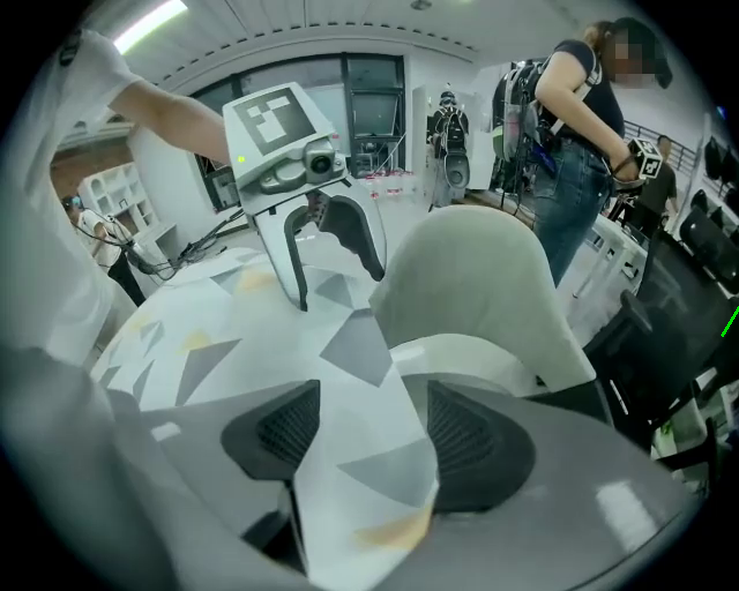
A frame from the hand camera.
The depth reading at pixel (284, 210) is 136 millimetres.
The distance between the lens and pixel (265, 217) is 131 millimetres.
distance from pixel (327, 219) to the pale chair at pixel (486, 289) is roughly 306 millimetres
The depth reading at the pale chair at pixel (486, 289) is 303 millimetres.
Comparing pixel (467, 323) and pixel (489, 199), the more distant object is pixel (489, 199).
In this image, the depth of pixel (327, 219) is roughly 185 millimetres.
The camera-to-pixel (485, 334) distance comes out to 358 millimetres.
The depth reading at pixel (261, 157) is 107 millimetres.
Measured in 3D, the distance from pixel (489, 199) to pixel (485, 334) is 3065 millimetres.
